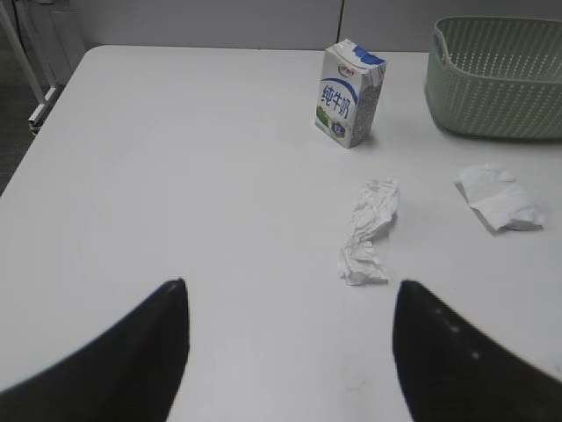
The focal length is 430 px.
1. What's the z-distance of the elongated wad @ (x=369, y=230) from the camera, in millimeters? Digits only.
421
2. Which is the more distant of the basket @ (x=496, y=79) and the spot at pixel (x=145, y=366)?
basket @ (x=496, y=79)
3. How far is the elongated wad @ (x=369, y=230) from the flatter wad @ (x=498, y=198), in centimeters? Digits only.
15
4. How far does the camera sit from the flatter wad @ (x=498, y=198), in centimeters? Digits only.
46
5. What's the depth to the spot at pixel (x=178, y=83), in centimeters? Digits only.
61
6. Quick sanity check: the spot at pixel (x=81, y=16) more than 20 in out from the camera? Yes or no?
yes
